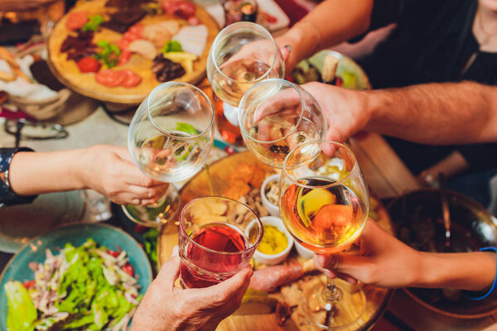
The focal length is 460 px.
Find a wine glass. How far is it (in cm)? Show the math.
Position in the image: (325, 221)
Edges: (318, 141), (336, 328)
Apparent span = sqrt((336 - 318)**2 + (328 - 141)**2) = 188 px
True span ~ 20.3 cm
Distance = focal length * true span / apparent span = 460 * 20.3 / 188 = 49.7 cm
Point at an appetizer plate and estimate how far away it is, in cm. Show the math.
Position in the image: (342, 69)
Edges: (305, 59), (369, 80)
Apparent span = sqrt((369 - 305)**2 + (80 - 59)**2) = 67 px
True span ~ 13.2 cm
Distance = focal length * true span / apparent span = 460 * 13.2 / 67 = 90.6 cm
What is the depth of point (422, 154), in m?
1.12
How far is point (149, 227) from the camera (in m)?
0.70
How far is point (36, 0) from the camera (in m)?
0.95
